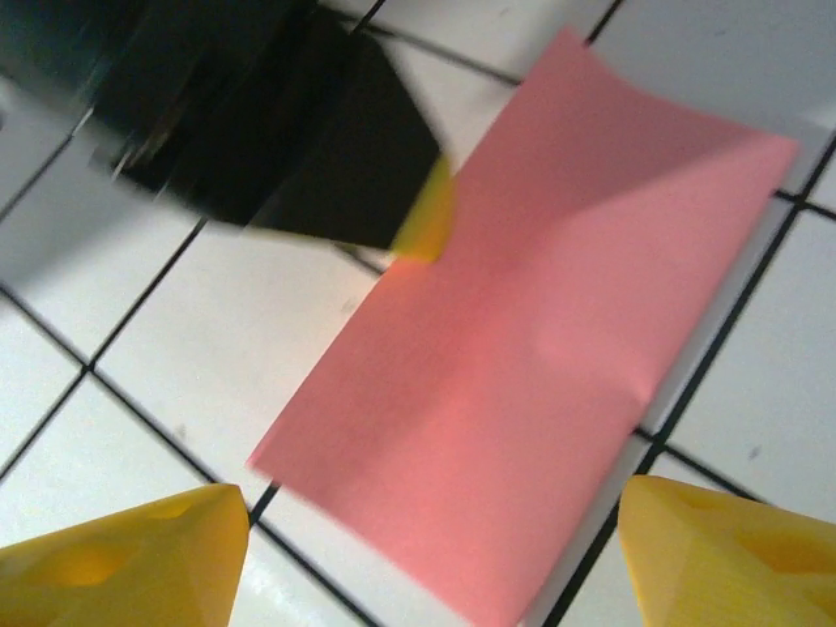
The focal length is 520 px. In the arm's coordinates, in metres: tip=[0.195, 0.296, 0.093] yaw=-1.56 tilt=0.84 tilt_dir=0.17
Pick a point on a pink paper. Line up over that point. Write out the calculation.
Pink paper: at (457, 430)
Spot straight below the gripper: (473, 510)
Gap right in the picture: about -0.005 m
Gap up in the picture: about 0.026 m
Picture right, in the arm's axes = (cos(yaw), sin(yaw)) = (cos(-1.56), sin(-1.56)) = (0.011, -1.000)
Picture up, in the arm's axes = (-sin(yaw), cos(yaw)) = (1.000, 0.011)
Move = gap right * picture right + gap up * picture up = -0.005 * (0.011, -1.000) + 0.026 * (1.000, 0.011) = (0.026, 0.005) m
Target = tip + move = (0.195, 0.296) + (0.026, 0.005) = (0.221, 0.301) m
Distance to move = sqrt(0.026^2 + 0.005^2) = 0.026 m
Already lined up (within 0.02 m)? 0.026 >= 0.02, so no
